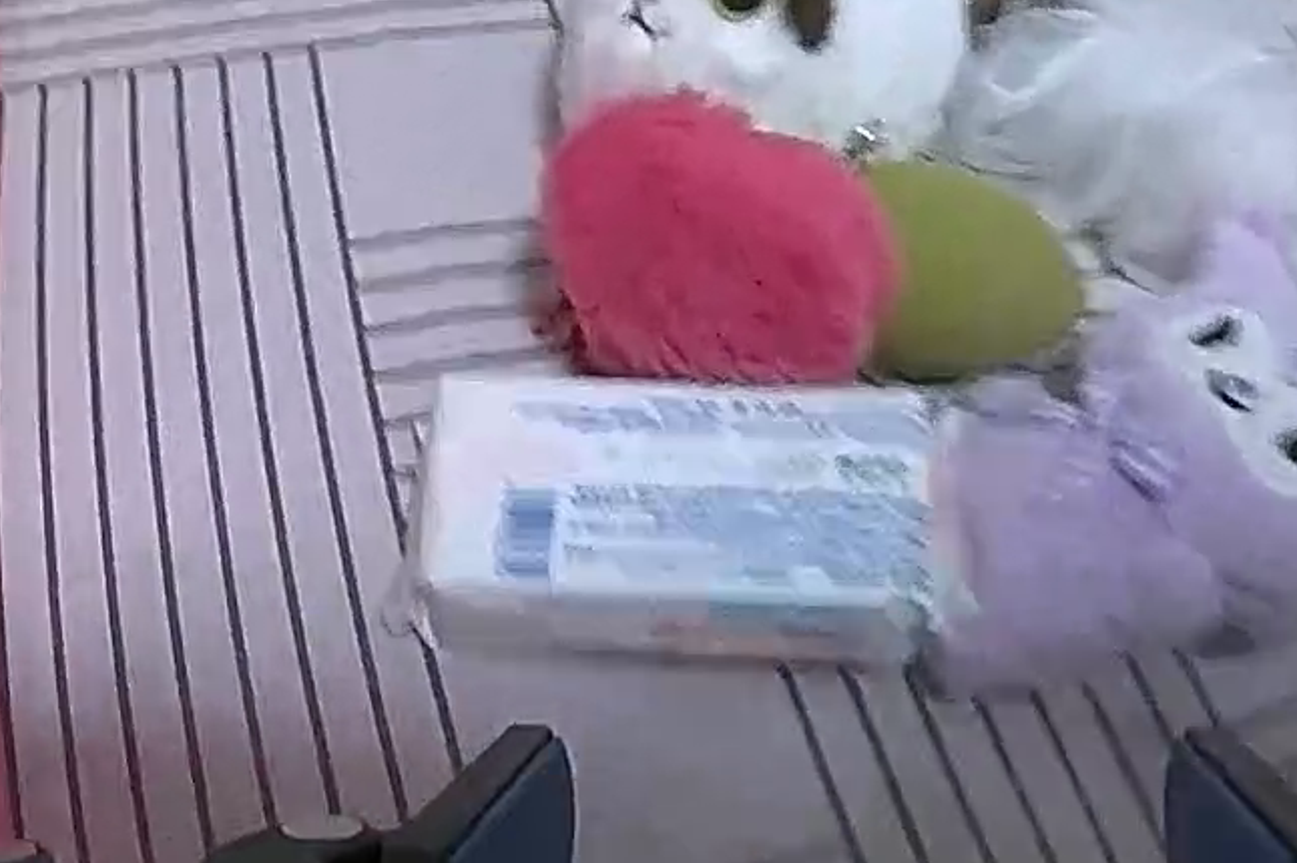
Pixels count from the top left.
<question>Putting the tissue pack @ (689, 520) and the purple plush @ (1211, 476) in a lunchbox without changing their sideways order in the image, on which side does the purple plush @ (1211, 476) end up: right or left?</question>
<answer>right</answer>
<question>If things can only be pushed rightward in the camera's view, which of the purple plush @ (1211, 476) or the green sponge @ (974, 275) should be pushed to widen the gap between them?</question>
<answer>the purple plush</answer>
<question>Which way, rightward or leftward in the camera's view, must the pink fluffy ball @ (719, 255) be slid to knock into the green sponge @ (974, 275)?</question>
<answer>rightward</answer>
